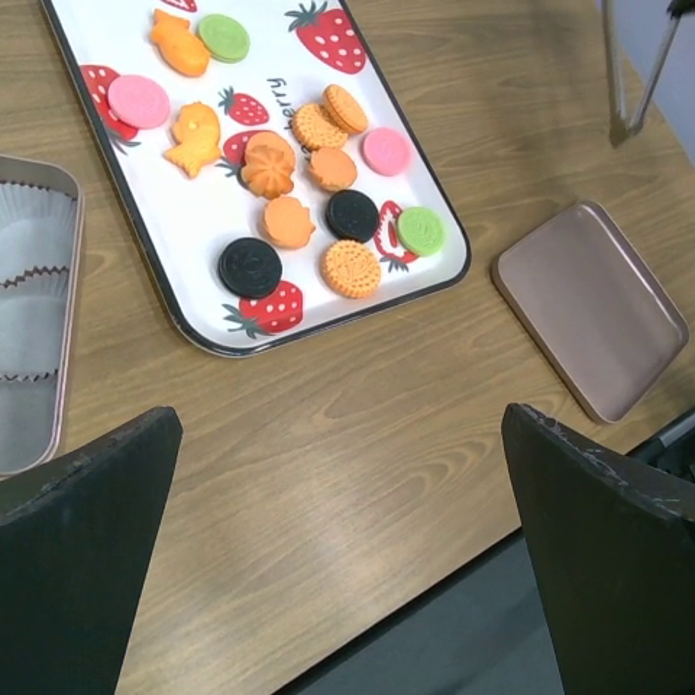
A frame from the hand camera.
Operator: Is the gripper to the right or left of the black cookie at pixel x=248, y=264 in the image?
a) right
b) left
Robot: a
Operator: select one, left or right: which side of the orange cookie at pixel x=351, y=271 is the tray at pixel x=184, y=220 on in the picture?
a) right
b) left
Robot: b
